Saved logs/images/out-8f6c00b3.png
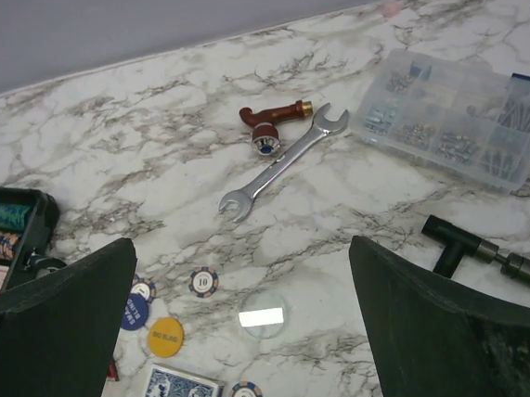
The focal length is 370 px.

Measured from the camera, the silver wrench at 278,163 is 50.9 cm away.
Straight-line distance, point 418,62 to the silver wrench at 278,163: 22.9 cm.
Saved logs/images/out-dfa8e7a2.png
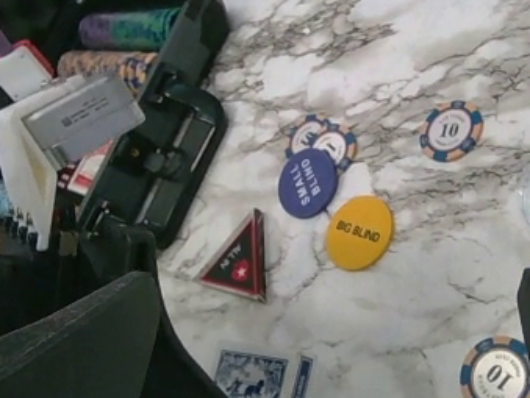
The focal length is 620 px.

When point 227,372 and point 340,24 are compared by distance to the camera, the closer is point 227,372.
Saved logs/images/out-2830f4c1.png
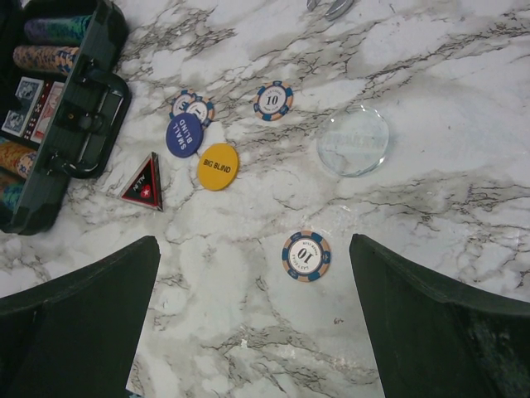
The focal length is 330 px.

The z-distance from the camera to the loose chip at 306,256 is 25.7 cm.
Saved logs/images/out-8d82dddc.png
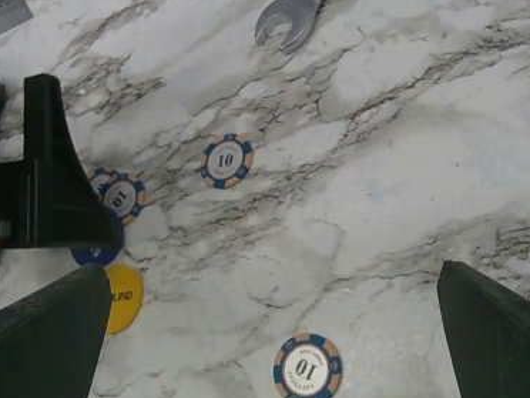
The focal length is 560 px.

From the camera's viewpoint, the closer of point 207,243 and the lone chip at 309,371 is the lone chip at 309,371.
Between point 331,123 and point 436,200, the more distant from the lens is point 331,123.
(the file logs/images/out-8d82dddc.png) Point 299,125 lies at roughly 36.8 cm from the camera.
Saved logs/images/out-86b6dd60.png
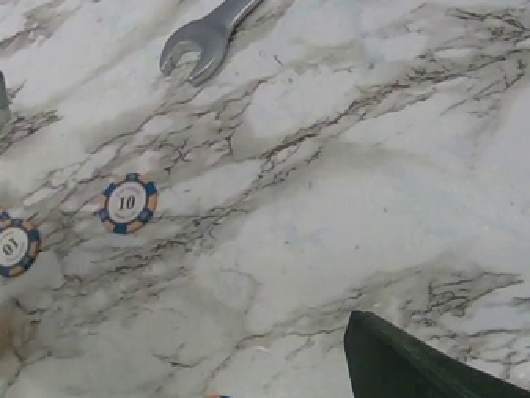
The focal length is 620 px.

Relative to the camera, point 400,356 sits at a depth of 11.7 cm.
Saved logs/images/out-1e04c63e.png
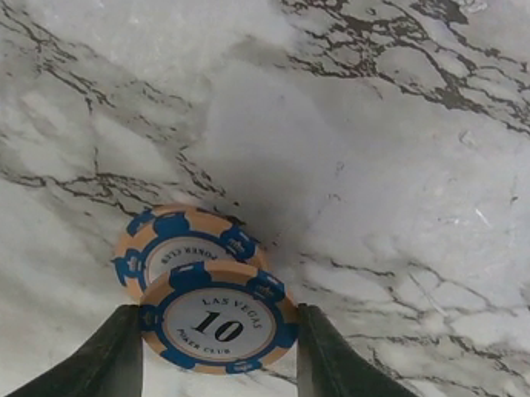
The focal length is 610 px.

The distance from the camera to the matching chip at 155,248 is 15.7 cm.
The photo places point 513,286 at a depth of 15.6 cm.
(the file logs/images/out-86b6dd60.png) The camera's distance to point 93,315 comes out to 35.2 cm.
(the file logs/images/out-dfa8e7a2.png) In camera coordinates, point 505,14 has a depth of 36.2 cm.
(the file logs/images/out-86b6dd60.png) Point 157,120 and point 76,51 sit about 10.7 cm from each other.
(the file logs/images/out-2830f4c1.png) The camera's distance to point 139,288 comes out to 12.7 cm.
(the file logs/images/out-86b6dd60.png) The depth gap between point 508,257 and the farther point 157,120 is 10.4 cm.
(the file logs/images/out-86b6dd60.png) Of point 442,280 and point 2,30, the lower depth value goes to point 442,280.
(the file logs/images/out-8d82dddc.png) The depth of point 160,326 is 36.5 cm.
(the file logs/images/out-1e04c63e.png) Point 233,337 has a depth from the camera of 14.4 cm.
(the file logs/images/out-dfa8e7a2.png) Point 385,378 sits 32.0 cm from the camera.
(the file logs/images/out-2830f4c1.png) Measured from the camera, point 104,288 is 10.0 cm away.
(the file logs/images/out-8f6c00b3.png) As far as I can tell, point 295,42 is 59.1 cm from the camera.
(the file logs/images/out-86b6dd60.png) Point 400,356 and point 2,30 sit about 47.7 cm from each other.
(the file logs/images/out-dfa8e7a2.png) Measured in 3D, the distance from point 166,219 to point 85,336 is 37.0 cm.
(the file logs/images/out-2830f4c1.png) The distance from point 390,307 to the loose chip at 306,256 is 15.4 cm.
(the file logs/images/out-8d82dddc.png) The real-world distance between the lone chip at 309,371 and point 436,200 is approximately 11.8 cm.
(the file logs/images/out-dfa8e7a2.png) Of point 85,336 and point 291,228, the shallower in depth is point 85,336.
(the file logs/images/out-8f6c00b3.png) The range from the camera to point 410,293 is 9.2 cm.
